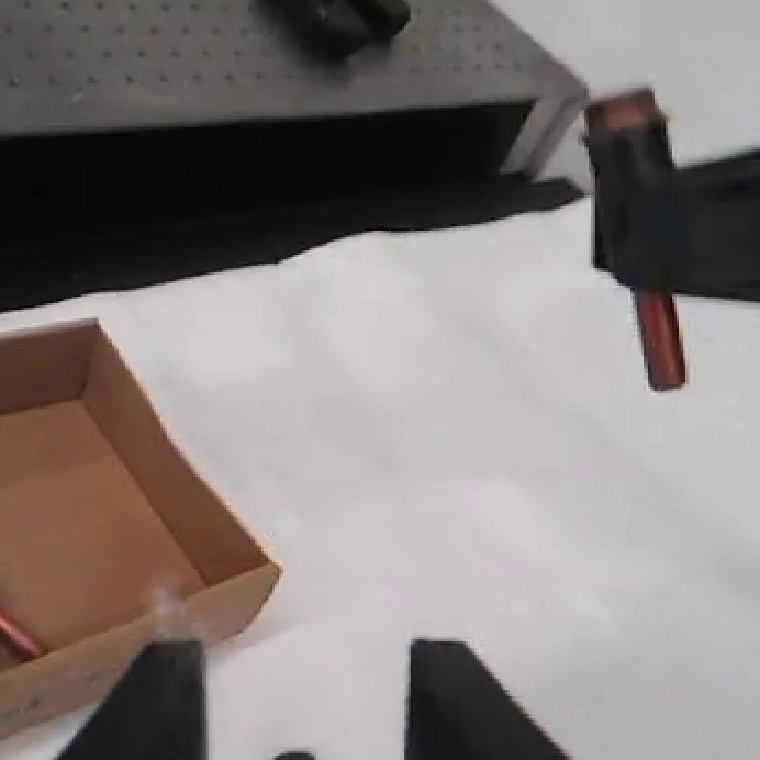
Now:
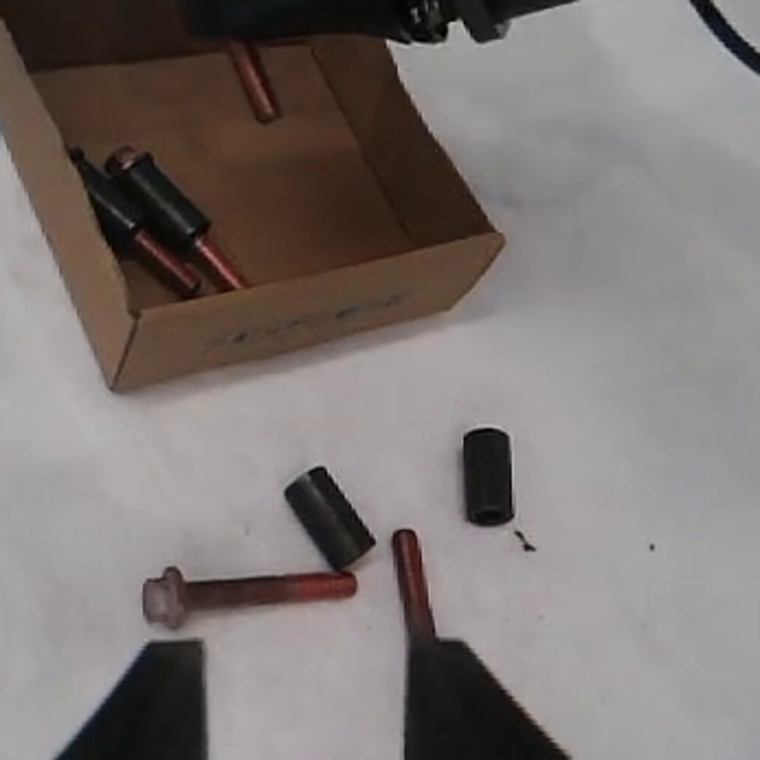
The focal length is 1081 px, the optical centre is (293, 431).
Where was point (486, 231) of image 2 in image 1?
[263, 563]
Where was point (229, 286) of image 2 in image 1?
[20, 648]
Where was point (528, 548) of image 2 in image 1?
out of view
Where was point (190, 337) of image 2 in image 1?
out of view
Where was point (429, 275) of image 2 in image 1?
[215, 608]
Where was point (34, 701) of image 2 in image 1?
out of view
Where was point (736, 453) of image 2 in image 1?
hidden
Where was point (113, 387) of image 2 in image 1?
out of view
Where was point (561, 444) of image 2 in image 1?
[367, 750]
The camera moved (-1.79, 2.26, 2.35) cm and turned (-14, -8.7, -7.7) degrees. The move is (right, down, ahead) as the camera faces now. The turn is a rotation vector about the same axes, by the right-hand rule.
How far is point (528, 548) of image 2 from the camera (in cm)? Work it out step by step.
Match in image 1: out of view, so can't triangulate
Estimated depth ≈ 40.5 cm
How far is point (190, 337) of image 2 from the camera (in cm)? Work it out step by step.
Match in image 1: out of view, so can't triangulate
Estimated depth ≈ 35.7 cm
